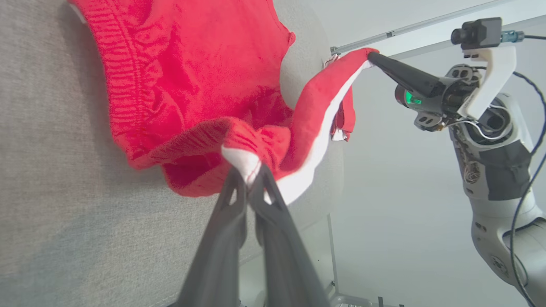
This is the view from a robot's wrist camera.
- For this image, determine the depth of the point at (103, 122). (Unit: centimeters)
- 15.1 centimeters or so.
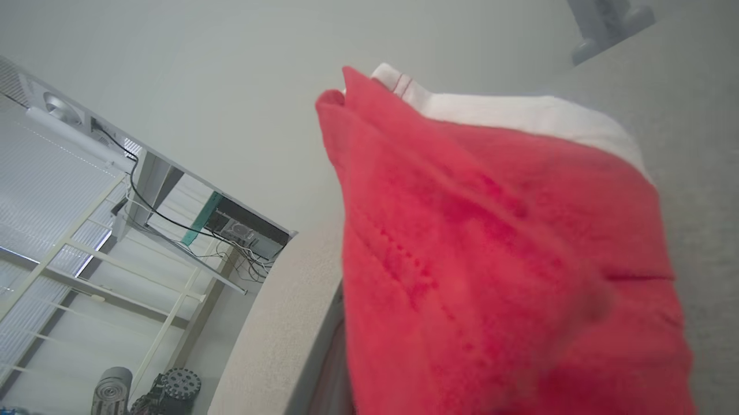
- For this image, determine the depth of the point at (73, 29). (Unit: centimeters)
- 53.6 centimeters or so.
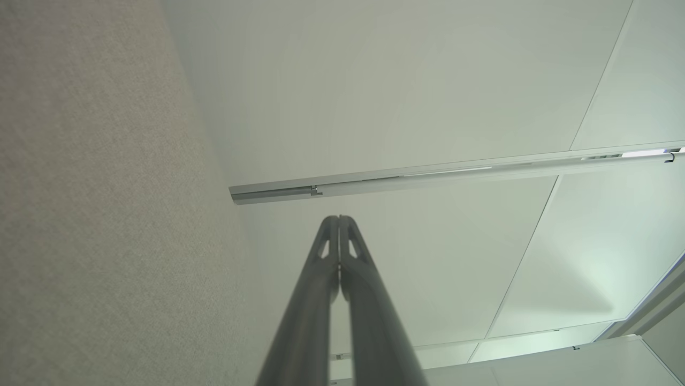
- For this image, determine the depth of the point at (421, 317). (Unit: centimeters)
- 110.4 centimeters or so.
